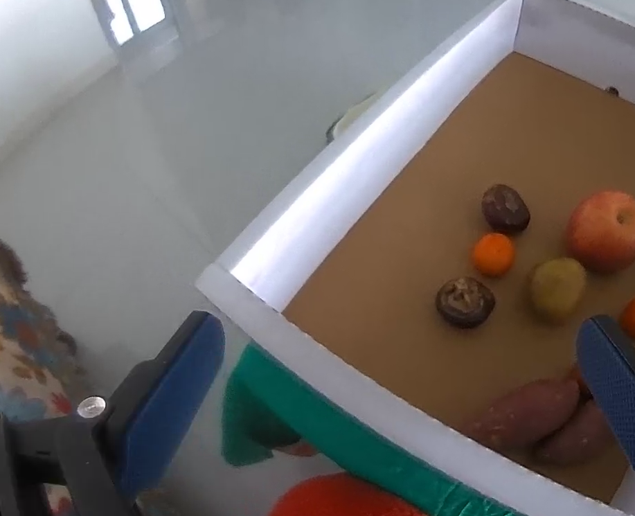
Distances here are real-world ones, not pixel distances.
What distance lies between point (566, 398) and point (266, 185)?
1.007 meters

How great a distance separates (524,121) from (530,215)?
0.431 feet

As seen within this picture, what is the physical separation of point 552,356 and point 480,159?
199 mm

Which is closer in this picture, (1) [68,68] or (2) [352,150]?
(2) [352,150]

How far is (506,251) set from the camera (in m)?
0.308

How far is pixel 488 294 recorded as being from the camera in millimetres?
298

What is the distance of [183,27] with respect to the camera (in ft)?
5.651

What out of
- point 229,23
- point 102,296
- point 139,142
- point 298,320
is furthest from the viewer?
point 229,23

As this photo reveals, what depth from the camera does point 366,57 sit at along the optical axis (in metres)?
1.389

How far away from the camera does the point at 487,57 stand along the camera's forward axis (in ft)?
1.353

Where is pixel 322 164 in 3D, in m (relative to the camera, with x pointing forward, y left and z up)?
(0.286, -0.003, 0.063)

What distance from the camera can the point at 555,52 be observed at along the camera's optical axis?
41.9cm

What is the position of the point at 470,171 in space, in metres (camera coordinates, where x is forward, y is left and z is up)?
(0.373, -0.141, 0.079)

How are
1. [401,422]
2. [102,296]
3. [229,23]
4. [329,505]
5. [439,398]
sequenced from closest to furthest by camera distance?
[401,422], [329,505], [439,398], [102,296], [229,23]

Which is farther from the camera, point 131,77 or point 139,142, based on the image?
point 131,77

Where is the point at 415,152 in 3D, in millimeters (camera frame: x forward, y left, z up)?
(389, -92, 100)

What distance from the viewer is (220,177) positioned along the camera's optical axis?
1190 millimetres

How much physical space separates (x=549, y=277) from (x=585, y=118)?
23.8 centimetres

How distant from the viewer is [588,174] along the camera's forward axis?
0.347 m

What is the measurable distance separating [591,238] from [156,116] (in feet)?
4.727

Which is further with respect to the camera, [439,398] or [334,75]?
[334,75]

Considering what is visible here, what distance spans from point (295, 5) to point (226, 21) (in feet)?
1.047

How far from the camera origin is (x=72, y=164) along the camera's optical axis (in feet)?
4.376
